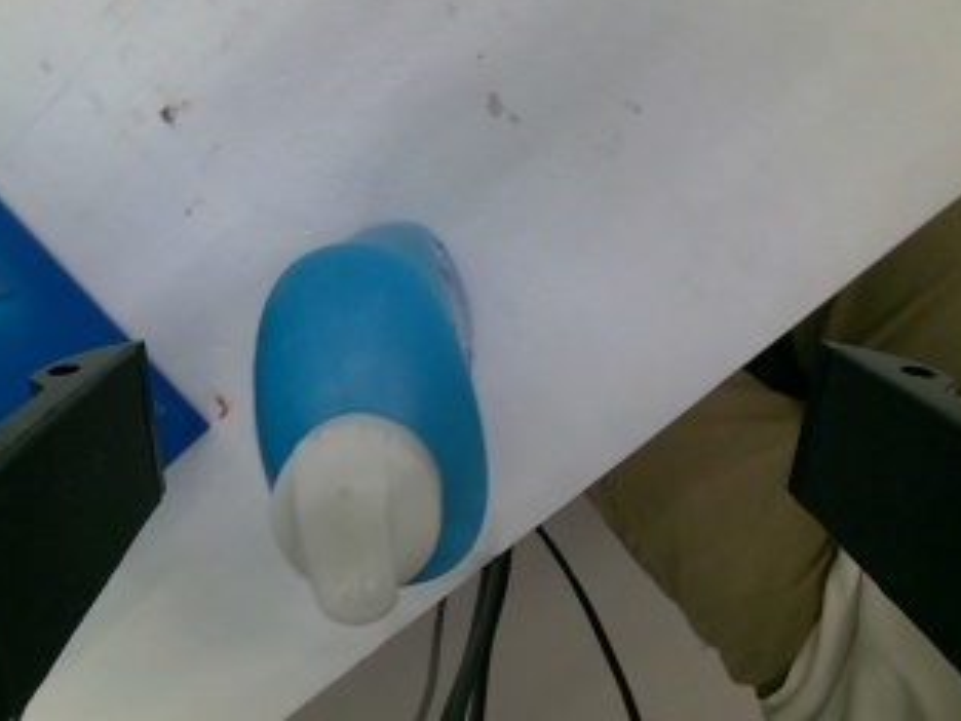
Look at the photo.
> The blue plastic bottle: how wide?
Roughly 1.9 inches.
> How about the white cap, does it exceed 0.6 inches across? Answer yes or no.
Yes.
> camera to the blue plastic bottle distance pls
Roughly 5.4 inches.
